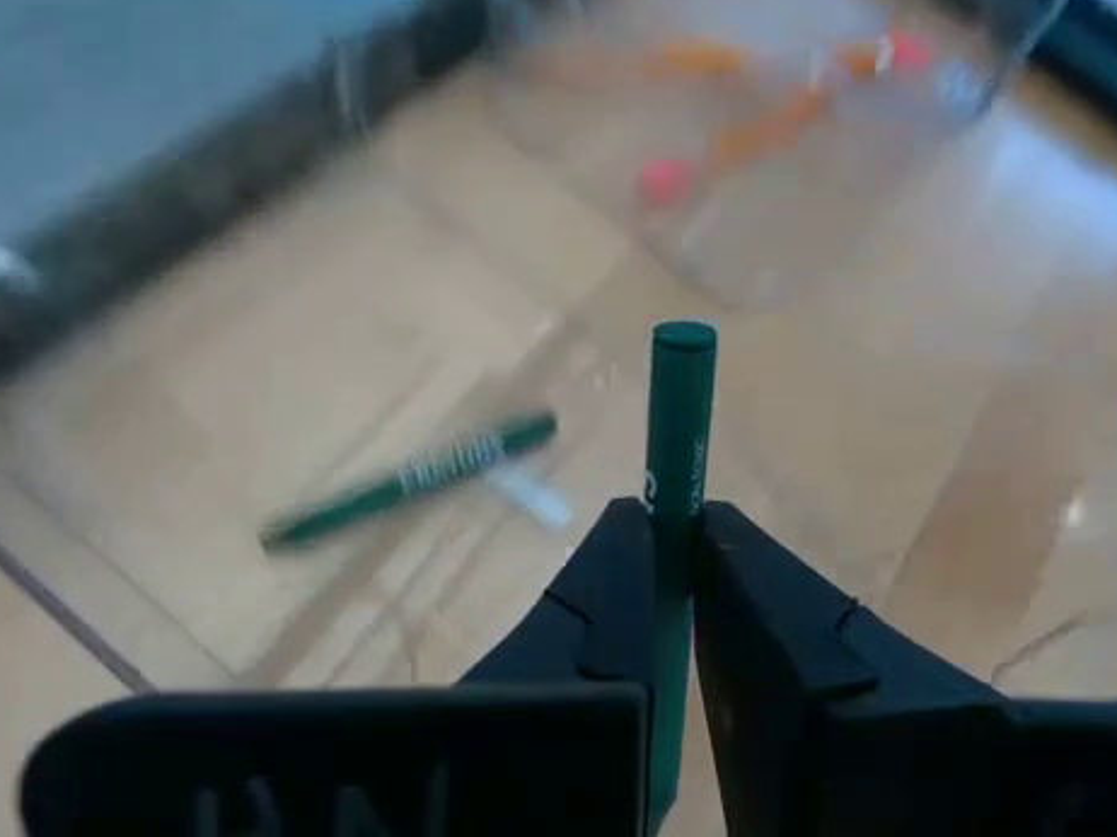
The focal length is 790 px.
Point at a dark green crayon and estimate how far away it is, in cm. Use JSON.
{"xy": [521, 436], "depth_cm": 24.3}
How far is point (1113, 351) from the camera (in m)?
0.34
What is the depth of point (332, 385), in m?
0.24
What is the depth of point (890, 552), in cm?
26.5
